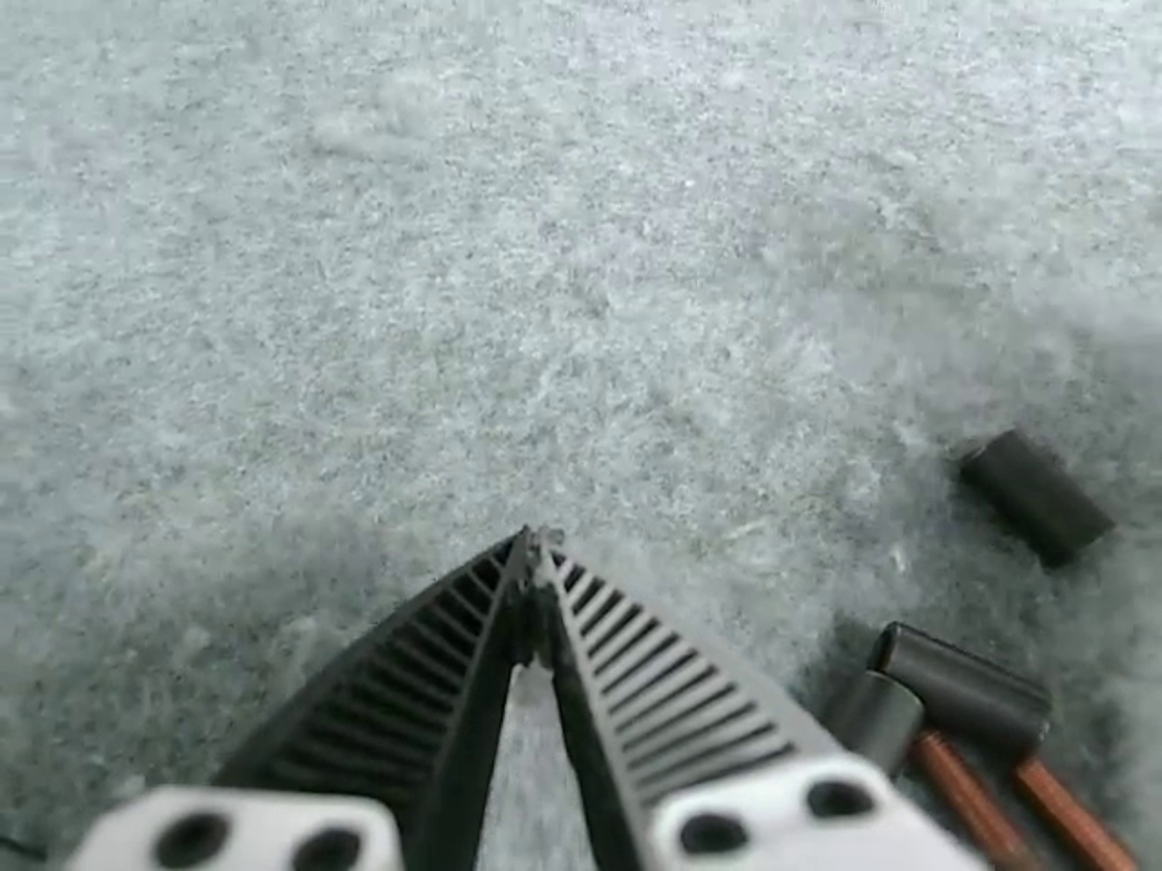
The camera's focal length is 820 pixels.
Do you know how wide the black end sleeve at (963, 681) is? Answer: around 0.7 inches
